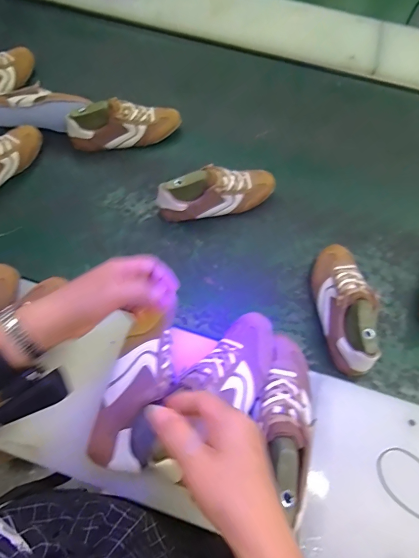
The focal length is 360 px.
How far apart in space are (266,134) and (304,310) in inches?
18.01

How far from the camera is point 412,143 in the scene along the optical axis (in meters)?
0.88

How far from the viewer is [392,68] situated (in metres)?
0.99

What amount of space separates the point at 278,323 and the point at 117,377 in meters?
0.31

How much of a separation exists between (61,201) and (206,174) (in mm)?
313

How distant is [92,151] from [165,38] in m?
0.48

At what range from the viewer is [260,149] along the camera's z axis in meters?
0.85

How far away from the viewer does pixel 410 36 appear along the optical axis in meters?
1.05

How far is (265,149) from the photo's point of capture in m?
0.85

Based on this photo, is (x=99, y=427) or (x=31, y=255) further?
(x=31, y=255)

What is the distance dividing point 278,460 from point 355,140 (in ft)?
2.51

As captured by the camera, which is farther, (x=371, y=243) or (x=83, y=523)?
(x=371, y=243)

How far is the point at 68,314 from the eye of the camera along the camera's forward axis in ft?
1.08

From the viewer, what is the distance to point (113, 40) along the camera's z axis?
3.514ft

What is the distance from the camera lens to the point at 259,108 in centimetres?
90.8

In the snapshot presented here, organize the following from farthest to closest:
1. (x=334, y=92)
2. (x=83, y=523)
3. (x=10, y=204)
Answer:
(x=334, y=92)
(x=10, y=204)
(x=83, y=523)

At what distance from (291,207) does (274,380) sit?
0.42m

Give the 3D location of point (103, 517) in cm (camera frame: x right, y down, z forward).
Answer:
(-10.2, 23.0, 34.5)

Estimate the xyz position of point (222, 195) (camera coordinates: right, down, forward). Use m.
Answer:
(0.026, -0.167, 0.714)

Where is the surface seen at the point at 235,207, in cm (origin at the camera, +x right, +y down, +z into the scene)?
(5.5, -15.1, 75.1)

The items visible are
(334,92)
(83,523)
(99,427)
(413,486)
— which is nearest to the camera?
(83,523)

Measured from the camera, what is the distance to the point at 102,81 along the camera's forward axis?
3.782 feet

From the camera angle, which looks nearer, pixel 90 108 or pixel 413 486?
pixel 413 486
